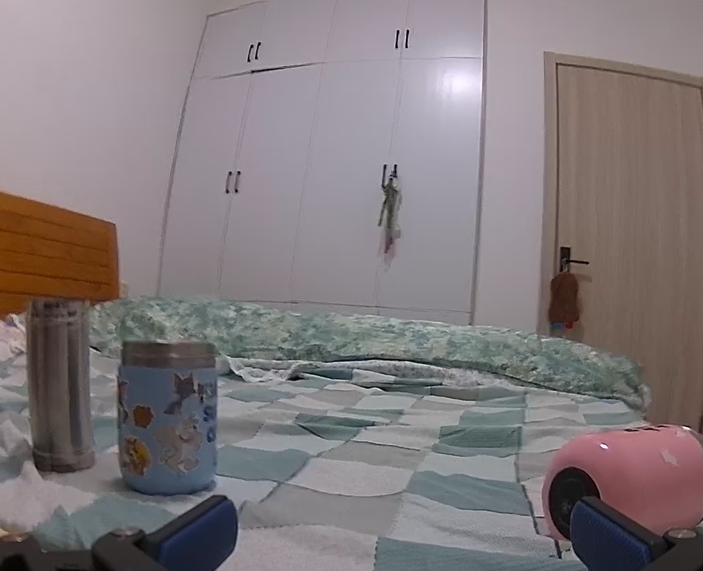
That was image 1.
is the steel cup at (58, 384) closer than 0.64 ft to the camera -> Nope
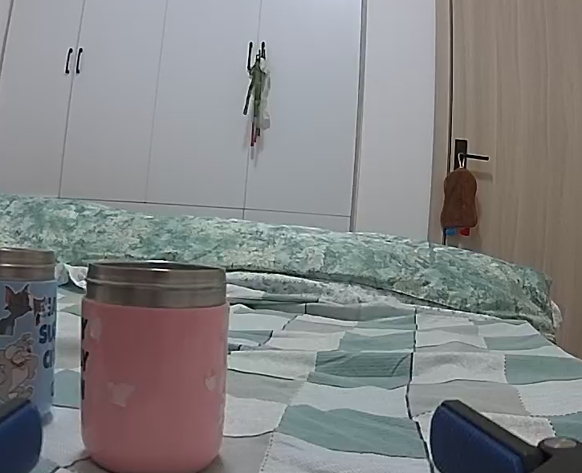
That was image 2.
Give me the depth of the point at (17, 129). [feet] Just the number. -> 8.6
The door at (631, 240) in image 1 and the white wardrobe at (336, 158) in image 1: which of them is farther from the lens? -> white wardrobe
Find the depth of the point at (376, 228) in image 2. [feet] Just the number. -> 7.8
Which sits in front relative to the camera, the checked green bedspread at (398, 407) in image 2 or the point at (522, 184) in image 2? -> checked green bedspread at (398, 407) in image 2
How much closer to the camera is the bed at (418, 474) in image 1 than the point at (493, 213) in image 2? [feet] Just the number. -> 6.1
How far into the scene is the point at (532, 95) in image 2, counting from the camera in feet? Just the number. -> 7.6
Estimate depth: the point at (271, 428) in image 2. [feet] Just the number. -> 1.3
